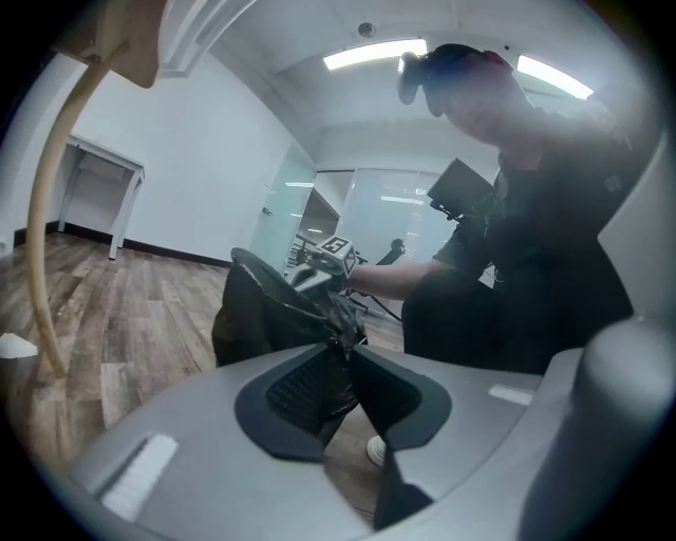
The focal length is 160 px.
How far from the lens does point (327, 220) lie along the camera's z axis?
425.8cm

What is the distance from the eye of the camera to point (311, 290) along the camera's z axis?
316 millimetres

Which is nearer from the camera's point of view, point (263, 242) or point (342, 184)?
point (263, 242)

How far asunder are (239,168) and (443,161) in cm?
315.8

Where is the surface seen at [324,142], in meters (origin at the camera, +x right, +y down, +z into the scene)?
(-0.245, -2.761, 2.966)

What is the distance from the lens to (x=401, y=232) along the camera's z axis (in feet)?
7.623

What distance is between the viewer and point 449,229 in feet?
6.689

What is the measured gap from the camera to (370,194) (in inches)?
101.91

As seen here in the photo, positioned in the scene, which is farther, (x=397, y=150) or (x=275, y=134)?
(x=397, y=150)

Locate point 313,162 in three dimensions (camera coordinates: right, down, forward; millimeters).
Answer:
(-482, -2237, 2999)

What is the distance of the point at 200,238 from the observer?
1.669 metres

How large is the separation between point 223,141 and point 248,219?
3.839ft

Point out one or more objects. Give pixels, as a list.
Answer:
- crumpled trash bag (264, 316)

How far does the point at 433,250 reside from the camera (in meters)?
2.114

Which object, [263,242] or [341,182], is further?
[341,182]

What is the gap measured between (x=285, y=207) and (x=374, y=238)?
66.32 inches

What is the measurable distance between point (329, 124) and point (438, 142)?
2.181 m

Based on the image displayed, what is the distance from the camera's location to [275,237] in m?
2.744
